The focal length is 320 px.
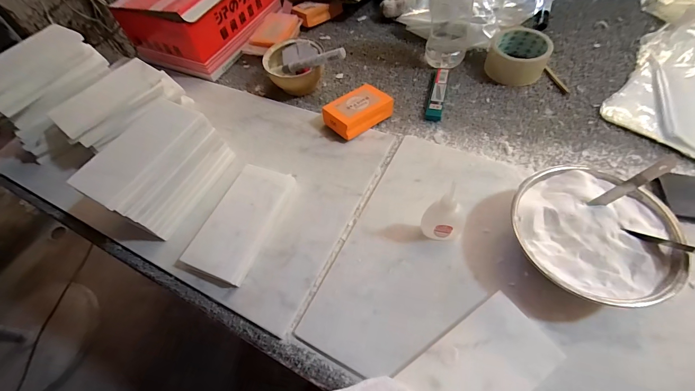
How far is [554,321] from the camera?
1.037ft

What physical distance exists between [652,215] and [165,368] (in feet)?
4.372

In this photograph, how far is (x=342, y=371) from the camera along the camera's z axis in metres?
0.317

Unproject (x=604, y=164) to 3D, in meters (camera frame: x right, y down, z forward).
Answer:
(0.337, -0.041, 0.420)

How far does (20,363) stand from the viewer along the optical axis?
3.592ft

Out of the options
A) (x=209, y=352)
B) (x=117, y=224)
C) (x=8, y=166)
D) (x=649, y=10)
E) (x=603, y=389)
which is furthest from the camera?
(x=209, y=352)

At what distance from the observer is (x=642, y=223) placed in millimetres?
316

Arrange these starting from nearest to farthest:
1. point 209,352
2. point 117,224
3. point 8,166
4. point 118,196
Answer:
1. point 118,196
2. point 117,224
3. point 8,166
4. point 209,352

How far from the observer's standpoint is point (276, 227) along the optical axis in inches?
15.50

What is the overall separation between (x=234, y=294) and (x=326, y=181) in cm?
18.0

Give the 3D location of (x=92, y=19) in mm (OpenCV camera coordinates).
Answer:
(-1220, -842, 1533)

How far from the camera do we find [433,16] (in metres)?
0.517

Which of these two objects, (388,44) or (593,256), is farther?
(388,44)

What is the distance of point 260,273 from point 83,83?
1.373 feet

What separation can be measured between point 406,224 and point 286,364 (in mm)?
202

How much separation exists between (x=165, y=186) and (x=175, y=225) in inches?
2.22

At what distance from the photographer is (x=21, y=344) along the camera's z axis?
42.99 inches

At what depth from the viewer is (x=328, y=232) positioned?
1.294ft

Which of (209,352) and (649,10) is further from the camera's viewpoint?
(209,352)

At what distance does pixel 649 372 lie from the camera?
286mm

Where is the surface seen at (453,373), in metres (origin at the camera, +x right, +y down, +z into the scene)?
(0.096, 0.161, 0.291)

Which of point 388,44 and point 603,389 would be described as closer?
point 603,389

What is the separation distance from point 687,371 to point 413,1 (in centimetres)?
65.1
